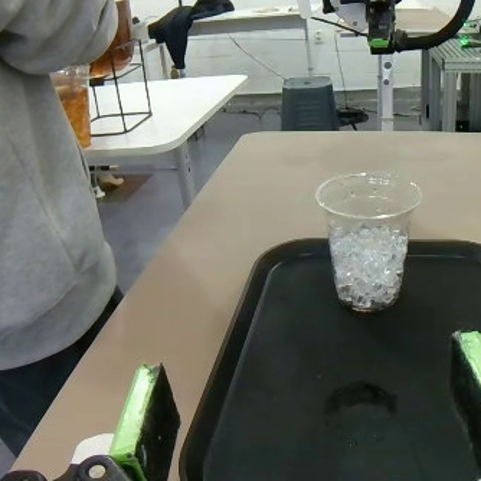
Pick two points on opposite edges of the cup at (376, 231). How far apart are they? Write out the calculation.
Actual span ≈ 12.4 cm
Edge pixels: (363, 173), (393, 303)
Apparent span = √((393 − 363)² + (303 − 173)²) = 133 px
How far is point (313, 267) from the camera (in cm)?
54.3
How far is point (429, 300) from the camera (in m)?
0.48
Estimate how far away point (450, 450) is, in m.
0.32
